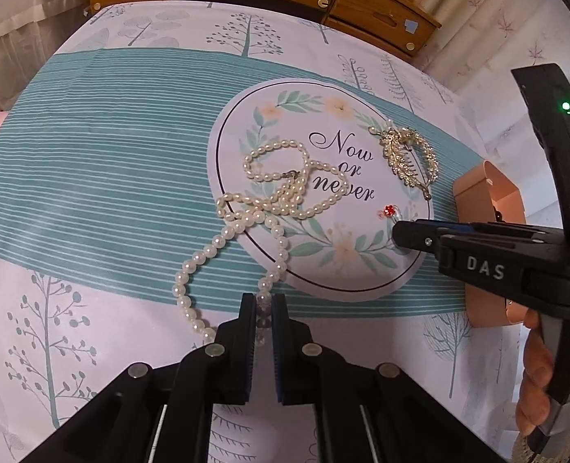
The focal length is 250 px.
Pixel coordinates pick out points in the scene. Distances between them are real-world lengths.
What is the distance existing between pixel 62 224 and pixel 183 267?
0.090 metres

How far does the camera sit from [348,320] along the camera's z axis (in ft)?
0.502

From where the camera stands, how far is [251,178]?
16.3 centimetres

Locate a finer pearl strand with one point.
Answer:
(290, 171)

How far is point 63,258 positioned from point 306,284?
0.154 metres

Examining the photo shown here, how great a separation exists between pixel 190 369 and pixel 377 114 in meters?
0.267

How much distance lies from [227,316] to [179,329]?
0.092ft

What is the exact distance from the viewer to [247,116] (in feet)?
0.587

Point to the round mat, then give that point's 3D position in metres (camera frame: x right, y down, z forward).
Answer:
(352, 290), at (0.045, 0.039, 0.160)

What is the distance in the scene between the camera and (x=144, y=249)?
128mm

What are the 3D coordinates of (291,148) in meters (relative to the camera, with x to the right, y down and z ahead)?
(0.005, -0.061, 0.180)

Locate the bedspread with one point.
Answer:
(66, 187)

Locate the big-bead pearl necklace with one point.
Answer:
[205,258]

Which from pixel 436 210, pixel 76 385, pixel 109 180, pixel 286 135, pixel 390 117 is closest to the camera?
pixel 76 385

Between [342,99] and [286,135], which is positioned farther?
[342,99]

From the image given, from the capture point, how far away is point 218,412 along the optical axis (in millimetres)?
112

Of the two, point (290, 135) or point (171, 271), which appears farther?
point (290, 135)

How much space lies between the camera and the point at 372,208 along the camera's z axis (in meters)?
0.187

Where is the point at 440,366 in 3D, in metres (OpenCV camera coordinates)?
(0.139, 0.116, 0.165)

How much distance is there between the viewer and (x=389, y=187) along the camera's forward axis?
7.87 inches

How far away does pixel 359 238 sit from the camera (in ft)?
0.571
